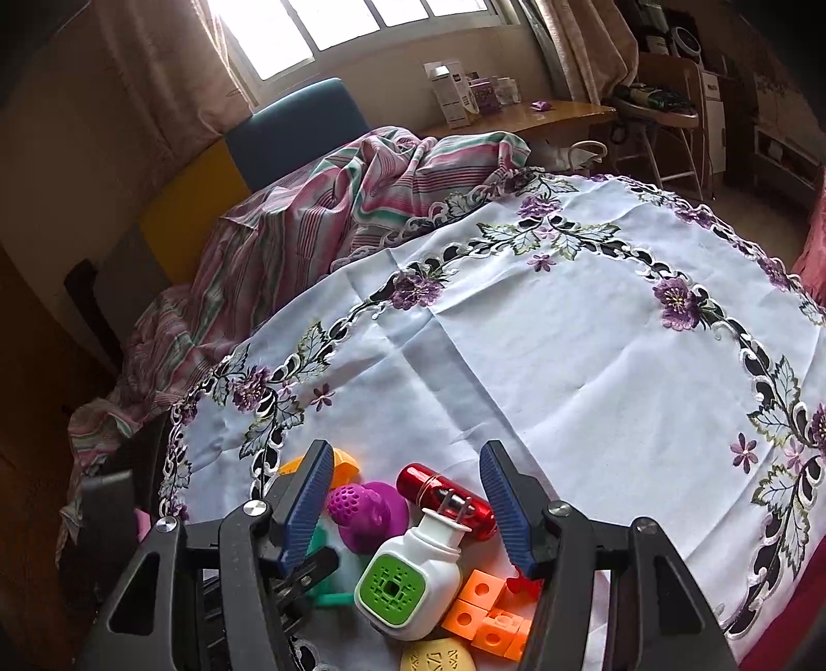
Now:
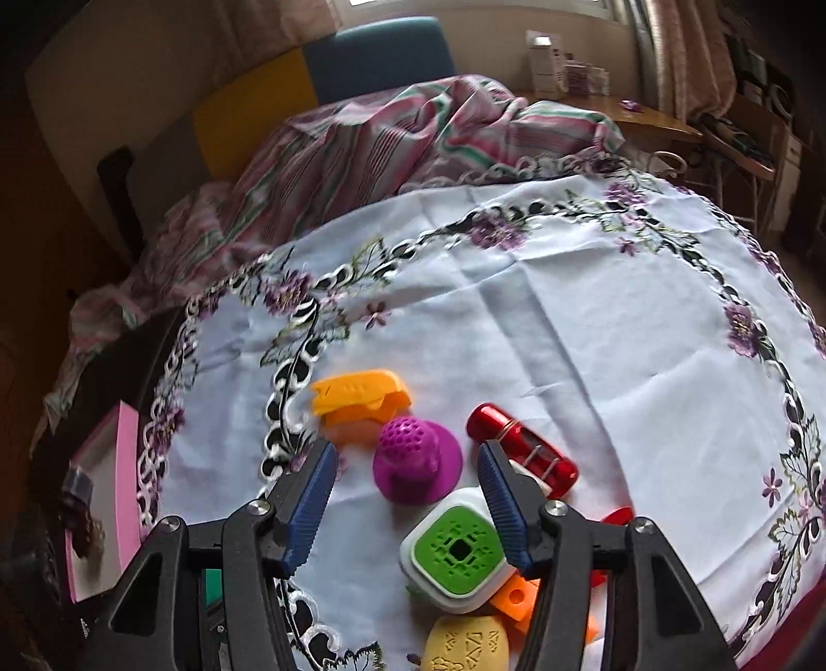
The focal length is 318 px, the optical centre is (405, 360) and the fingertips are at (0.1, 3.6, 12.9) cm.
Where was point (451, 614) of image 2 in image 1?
[404, 641]
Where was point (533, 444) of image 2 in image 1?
[446, 495]
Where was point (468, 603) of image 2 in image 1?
[406, 631]
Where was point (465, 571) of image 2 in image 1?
[397, 605]
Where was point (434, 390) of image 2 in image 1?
[377, 454]
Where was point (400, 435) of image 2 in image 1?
[339, 502]
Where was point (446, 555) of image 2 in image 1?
[382, 594]
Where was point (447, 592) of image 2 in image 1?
[389, 624]
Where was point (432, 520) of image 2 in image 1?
[369, 567]
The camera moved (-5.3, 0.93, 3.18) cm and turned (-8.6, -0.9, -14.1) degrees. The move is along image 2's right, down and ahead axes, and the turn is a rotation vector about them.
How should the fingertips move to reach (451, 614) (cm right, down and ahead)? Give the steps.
Match in image 1: (404, 641)
Lens distortion: too large to triangulate
Depth ≈ 12.1 cm
Right of the camera ≈ 2.3 cm
Down from the camera ≈ 12.7 cm
Offset = (right, down, depth) − fingertips = (2.3, 12.7, 12.1) − (0.1, 3.6, 12.9) = (2.2, 9.1, -0.8) cm
Would the fingertips close on that exact spot? no
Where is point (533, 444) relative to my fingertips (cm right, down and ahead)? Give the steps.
Match in image 1: (446, 495)
Lens distortion: too large to triangulate
Depth ≈ 16.1 cm
Right of the camera ≈ 7.0 cm
Down from the camera ≈ 4.6 cm
Offset = (right, down, depth) − fingertips = (7.0, 4.6, 16.1) − (0.1, 3.6, 12.9) = (6.9, 1.0, 3.2) cm
Would the fingertips close on that exact spot? no
